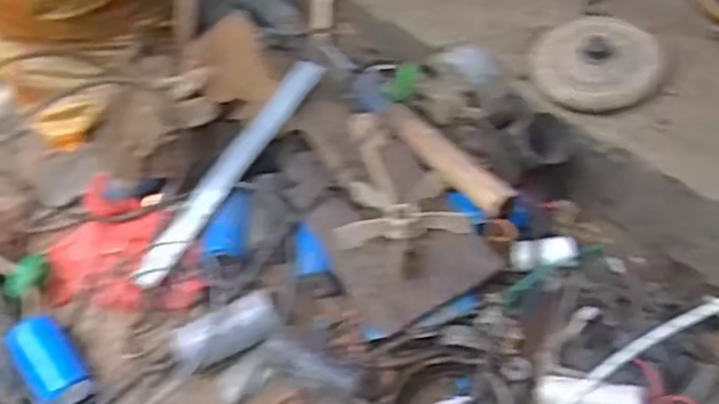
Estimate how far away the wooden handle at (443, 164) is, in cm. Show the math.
Opposite edges: (383, 110), (505, 205)
Physical size ≈ 17.7 cm
Apparent size = sqrt((505 - 383)^2 + (205 - 110)^2) = 155 px
Focal length ≈ 780 px
Distance from the camera = focal length * physical size / apparent size = 780 * 17.7 / 155 = 89.1 cm
